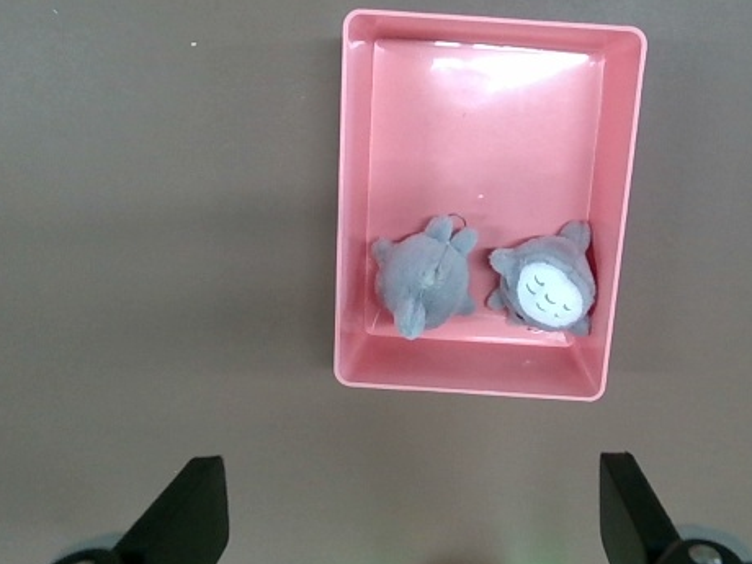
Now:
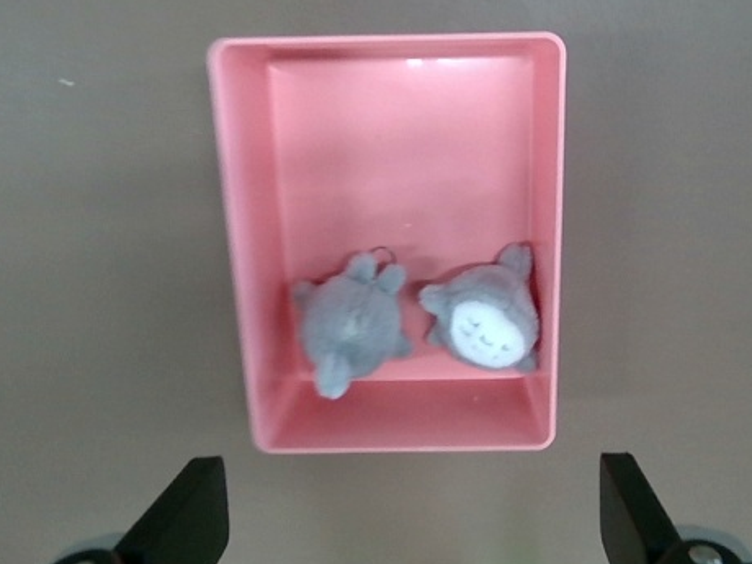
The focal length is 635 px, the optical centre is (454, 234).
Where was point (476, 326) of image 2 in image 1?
[541, 285]
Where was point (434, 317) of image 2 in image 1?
[499, 279]
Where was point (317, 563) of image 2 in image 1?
[360, 512]
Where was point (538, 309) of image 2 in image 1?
[596, 277]
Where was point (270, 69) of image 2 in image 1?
[375, 46]
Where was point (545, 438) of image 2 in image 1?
[595, 392]
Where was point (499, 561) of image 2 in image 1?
[530, 523]
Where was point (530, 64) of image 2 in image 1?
[602, 62]
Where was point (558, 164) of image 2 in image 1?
[631, 141]
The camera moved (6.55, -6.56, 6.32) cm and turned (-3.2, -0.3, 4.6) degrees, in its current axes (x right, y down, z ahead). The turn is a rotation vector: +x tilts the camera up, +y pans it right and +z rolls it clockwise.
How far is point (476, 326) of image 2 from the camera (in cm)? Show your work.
In image 1: (541, 285)
Lens distortion: small
With the camera's turn undone = (541, 285) rotated by (3.2, 0.3, -4.6) degrees = (547, 242)
Shift in y = 242 - 326 = -84 px
Pixels from centre = 242 - 234 = 8 px
Depth = (focal length * move down - pixels from centre * move ahead) / shift = (635 * (-6.56) - 8 * 6.32) / (-84) = (-4165.6 - 50.56) / (-84) = -4216.16 / (-84) = 50.2 cm
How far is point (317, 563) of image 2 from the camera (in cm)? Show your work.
In image 1: (360, 512)
Lens distortion: small
With the camera's turn undone = (360, 512) rotated by (3.2, 0.3, -4.6) degrees = (386, 477)
Shift in y = 477 - 563 = -86 px
Pixels from centre = 477 - 234 = 243 px
Depth = (focal length * move down - pixels from centre * move ahead) / shift = (635 * (-6.56) - 243 * 6.32) / (-86) = (-4165.6 - 1535.76) / (-86) = -5701.36 / (-86) = 66.3 cm
